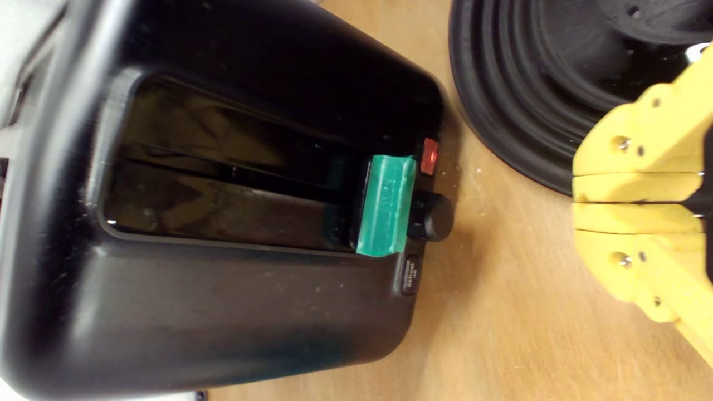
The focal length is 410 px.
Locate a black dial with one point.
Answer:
[431,215]

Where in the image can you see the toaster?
(195, 306)

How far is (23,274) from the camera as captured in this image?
166 mm

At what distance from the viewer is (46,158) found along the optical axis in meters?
0.166

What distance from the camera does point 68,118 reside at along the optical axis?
167 millimetres

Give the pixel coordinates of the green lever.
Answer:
(384, 205)

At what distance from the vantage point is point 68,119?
0.167 m

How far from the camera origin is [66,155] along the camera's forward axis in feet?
0.548

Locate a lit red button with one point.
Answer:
[430, 156]
